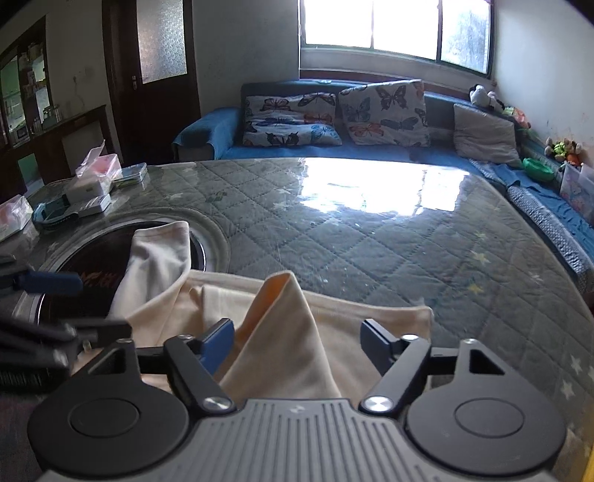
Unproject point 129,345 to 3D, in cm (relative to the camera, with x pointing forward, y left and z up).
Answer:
(7.7, 5.6, -3.0)

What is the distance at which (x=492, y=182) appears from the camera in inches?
51.88

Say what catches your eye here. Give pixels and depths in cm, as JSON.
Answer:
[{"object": "garment", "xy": [290, 326], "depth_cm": 18.5}, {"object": "table", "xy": [371, 241], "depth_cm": 31.5}, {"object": "blue sofa", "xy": [371, 148], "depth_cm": 156.0}, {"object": "tissue box", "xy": [93, 178], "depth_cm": 39.4}]

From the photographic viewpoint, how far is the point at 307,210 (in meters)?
0.367

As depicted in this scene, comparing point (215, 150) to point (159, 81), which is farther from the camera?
point (159, 81)

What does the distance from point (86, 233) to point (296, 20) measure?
2.057m

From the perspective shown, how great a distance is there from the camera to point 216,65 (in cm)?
165.5

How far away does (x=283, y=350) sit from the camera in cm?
17.7

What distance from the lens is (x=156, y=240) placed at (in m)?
0.314

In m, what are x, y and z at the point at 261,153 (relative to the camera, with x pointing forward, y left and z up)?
(1.465, 0.203, 0.581)

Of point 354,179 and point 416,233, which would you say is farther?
point 354,179

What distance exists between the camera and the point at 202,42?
1522 millimetres

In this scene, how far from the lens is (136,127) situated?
6.818ft

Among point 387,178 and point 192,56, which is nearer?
point 387,178

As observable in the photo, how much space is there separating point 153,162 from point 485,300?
2752 millimetres

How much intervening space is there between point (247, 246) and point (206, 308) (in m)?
0.124

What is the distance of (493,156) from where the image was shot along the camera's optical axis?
5.025 ft

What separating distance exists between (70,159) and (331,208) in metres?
2.832
